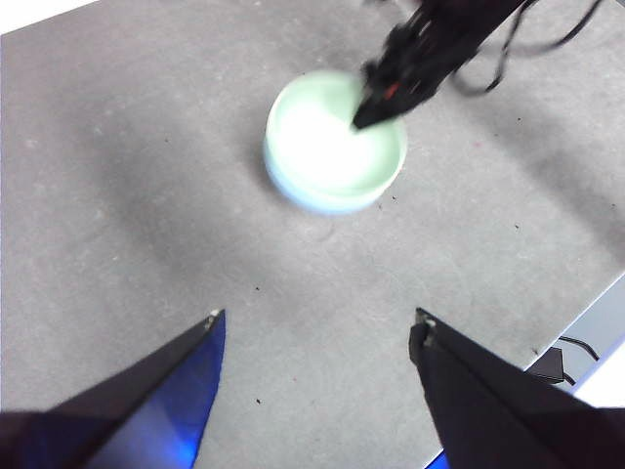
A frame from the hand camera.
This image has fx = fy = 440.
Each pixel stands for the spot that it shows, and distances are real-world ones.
the point at (298, 369)–the point at (510, 365) distance: 405 millimeters
depth of the point at (570, 32): 754 millimeters
nearest to cam (the point at (298, 369)|the point at (510, 365)): The point at (510, 365)
sensor-to-point at (220, 301) distance: 500 millimeters
